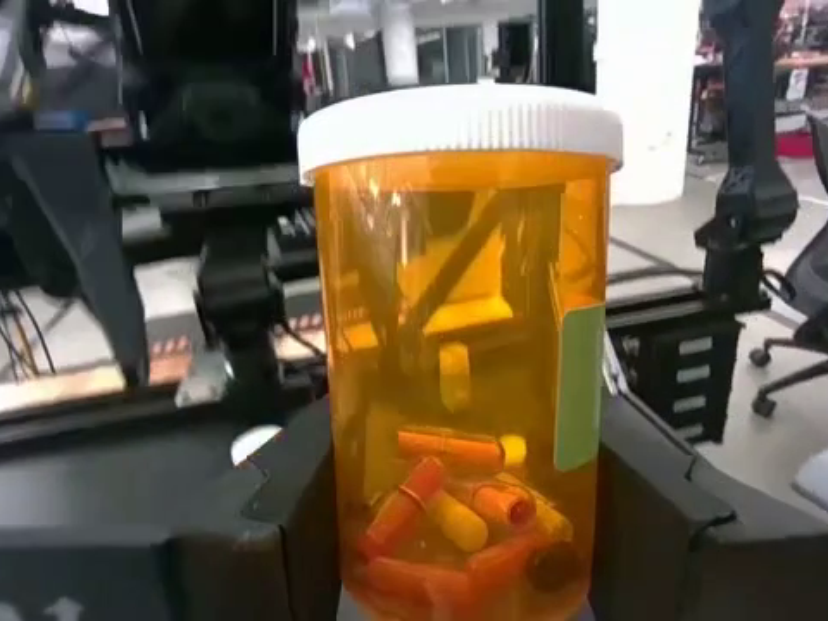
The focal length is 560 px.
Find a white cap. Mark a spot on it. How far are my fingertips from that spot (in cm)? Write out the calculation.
Where the fingertips would meet: pixel (455, 413), depth ≈ 11.0 cm
White cap: pixel (464, 118), depth ≈ 6.5 cm
Ahead = object depth − fingertip depth = 6.5 − 11.0 = -4.5 cm
Right of the fingertips ≈ -0.3 cm
Down from the fingertips ≈ -4.2 cm
Total distance = √(ahead² + right² + down²) = √((-4.5)² + (-0.3)² + (-4.2)²) = 6.2 cm
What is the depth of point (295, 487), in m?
0.068
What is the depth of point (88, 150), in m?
0.167
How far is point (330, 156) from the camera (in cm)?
7.2
